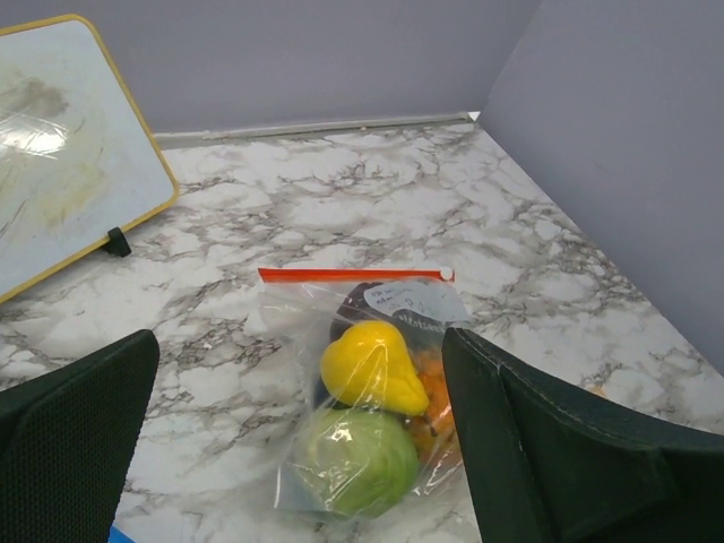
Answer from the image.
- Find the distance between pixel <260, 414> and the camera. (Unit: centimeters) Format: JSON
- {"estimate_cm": 46}
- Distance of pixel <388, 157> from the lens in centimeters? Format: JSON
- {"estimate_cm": 80}
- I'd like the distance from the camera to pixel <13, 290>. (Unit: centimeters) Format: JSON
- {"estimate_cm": 42}
